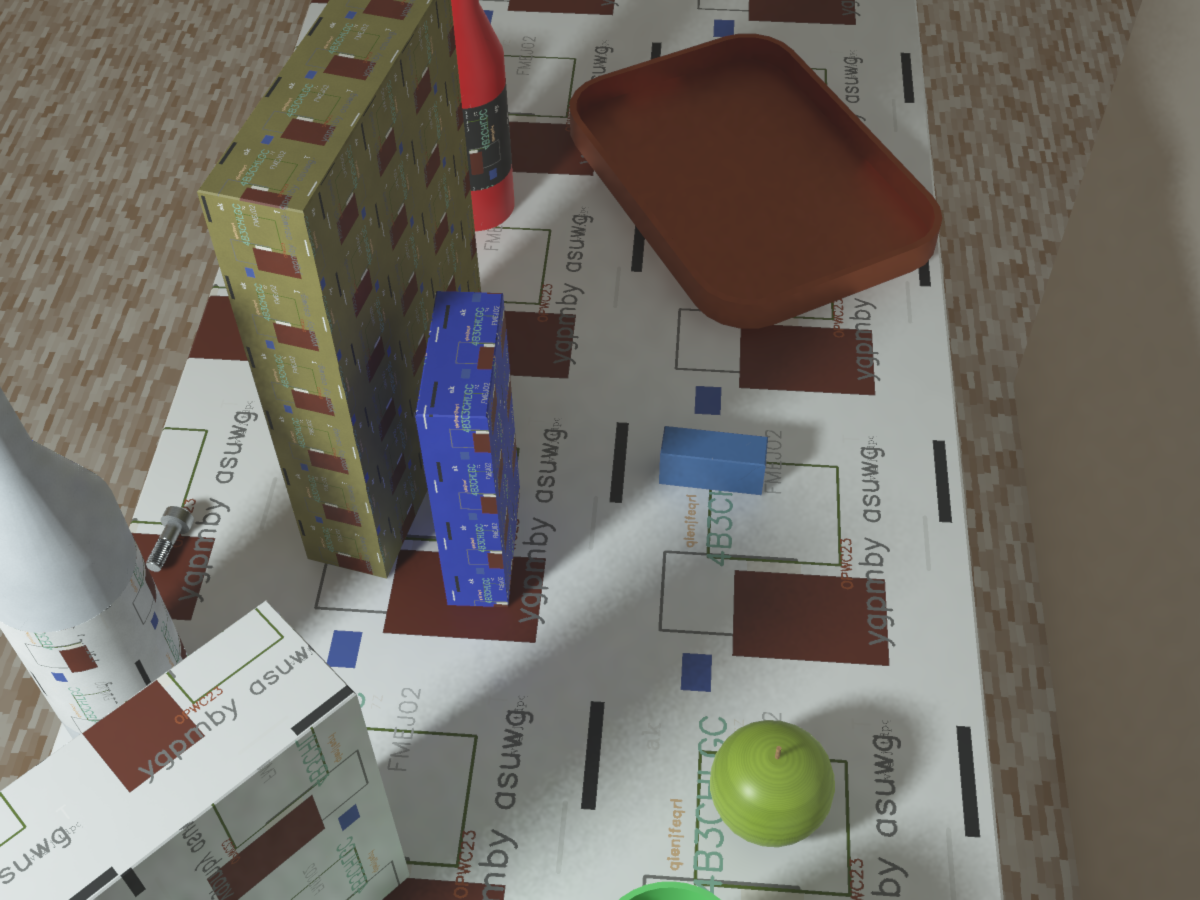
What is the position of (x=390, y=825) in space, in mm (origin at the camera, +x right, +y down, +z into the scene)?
(-105, 187, 712)

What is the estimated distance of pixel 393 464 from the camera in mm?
849

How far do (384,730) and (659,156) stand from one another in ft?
1.724

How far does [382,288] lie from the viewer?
767 mm

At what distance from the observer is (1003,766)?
1.709 meters

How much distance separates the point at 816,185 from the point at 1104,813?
831mm

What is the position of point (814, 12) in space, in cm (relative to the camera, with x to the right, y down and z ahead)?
(18.7, -38.2, 124.7)

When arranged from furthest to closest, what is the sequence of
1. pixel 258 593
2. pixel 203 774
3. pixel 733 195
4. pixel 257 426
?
pixel 733 195 > pixel 257 426 > pixel 258 593 > pixel 203 774

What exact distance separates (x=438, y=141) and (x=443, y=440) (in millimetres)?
178

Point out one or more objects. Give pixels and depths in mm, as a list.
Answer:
- tray (753, 179): 1108 mm
- box (348, 261): 712 mm

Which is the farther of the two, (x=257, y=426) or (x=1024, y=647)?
(x=1024, y=647)

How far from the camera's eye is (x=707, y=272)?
104.6 centimetres

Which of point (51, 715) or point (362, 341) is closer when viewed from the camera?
point (362, 341)

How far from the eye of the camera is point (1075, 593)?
1700 mm

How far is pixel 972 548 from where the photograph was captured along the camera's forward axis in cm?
190.4

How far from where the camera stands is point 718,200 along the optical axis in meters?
1.094

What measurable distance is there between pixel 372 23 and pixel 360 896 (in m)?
0.450

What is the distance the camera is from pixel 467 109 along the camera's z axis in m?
0.990
